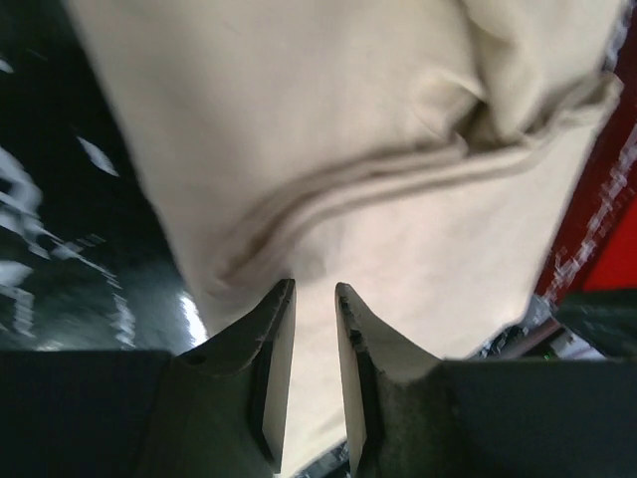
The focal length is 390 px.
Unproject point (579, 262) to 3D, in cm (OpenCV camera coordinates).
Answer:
(27.0, 2.0, 39.9)

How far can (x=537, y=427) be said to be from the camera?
30 mm

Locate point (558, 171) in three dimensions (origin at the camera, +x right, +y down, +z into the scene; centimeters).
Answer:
(14.9, -4.4, 24.0)

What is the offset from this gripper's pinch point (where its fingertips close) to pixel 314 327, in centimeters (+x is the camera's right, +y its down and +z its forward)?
(-0.1, 2.1, 3.6)

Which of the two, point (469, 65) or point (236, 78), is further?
point (469, 65)

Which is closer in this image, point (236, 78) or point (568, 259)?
point (236, 78)

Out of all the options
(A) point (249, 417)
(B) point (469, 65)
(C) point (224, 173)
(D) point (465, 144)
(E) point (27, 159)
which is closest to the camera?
(A) point (249, 417)

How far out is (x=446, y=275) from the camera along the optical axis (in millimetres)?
233

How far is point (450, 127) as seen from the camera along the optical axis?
0.169m

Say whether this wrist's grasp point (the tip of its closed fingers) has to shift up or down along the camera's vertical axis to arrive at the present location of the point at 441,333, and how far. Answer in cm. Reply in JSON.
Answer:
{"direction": "down", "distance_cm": 4.6}

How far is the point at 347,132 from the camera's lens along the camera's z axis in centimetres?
14.1

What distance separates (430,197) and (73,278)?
0.471 feet

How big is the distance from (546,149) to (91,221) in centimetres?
22.1

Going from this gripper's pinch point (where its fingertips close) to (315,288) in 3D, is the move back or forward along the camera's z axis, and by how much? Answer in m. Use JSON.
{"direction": "forward", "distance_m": 0.020}

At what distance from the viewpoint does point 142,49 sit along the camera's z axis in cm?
9.2

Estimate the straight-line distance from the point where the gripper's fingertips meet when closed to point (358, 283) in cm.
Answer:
4.3

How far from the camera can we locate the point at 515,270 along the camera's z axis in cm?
29.0

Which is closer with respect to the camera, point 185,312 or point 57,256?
point 57,256

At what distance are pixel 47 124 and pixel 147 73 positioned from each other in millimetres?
26

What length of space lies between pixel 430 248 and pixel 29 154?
6.80 inches

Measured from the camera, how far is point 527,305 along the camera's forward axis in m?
0.372

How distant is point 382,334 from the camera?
93 millimetres

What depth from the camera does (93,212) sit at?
10.5 cm

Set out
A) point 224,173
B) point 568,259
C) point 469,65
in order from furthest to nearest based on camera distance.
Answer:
point 568,259 → point 469,65 → point 224,173

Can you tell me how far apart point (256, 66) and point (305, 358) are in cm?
13.8

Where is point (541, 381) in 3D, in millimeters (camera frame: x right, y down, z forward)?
(19, 12, 32)

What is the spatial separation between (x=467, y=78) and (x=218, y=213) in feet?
0.368
